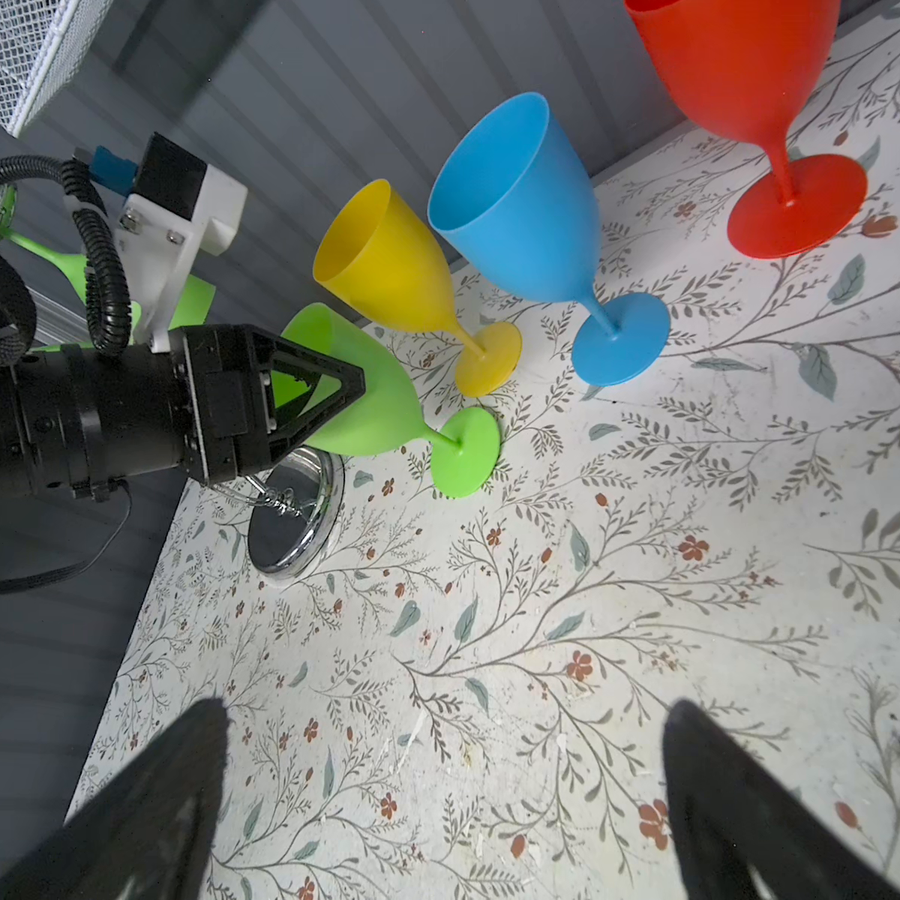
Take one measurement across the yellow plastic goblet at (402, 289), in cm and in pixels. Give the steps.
Actual size ≈ 18.5 cm
Edge pixels: (337, 215), (493, 391)
Size in pixels = sqrt((493 - 337)^2 + (391 - 215)^2) = 235 px
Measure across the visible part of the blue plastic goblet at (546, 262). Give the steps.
Actual size ≈ 18.4 cm
Edge pixels: (470, 130), (616, 383)
Size in pixels = sqrt((616 - 470)^2 + (383 - 130)^2) = 292 px
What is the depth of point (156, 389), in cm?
22.4
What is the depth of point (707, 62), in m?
0.232
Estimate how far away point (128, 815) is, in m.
0.064
